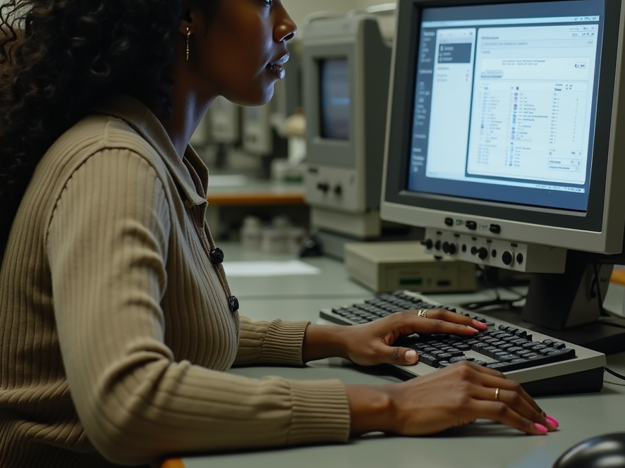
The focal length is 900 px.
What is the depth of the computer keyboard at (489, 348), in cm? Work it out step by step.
Edge pixels: (334, 306), (599, 391)
True size ≈ 32.7 cm
Size in pixels = √((599 − 334)² + (391 − 306)²) = 278 px
Distance from the camera = focal length × true size ÷ size in pixels = 900 × 32.7 ÷ 278 = 105.9 cm
